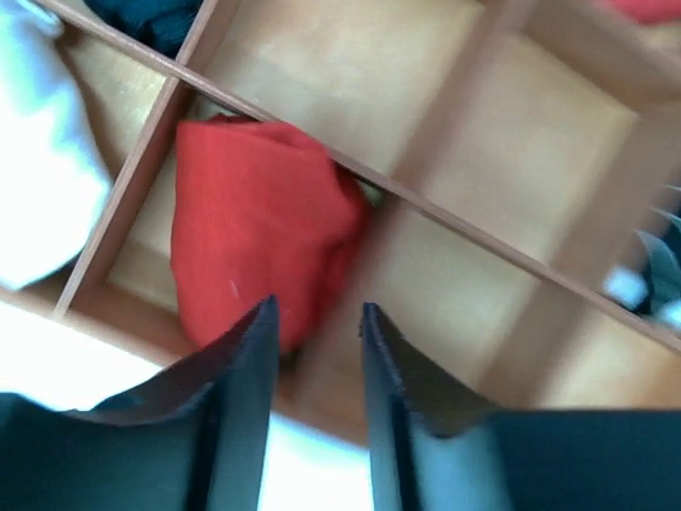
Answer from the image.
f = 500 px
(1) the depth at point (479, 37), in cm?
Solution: 17.9 centimeters.
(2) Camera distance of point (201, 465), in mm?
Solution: 77 millimeters.
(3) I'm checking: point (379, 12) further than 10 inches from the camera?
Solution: No.
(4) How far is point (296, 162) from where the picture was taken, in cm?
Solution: 14.8 centimeters.
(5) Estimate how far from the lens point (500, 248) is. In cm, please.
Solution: 17.5 centimeters.
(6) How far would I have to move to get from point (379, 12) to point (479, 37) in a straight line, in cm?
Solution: 4.2 centimeters.
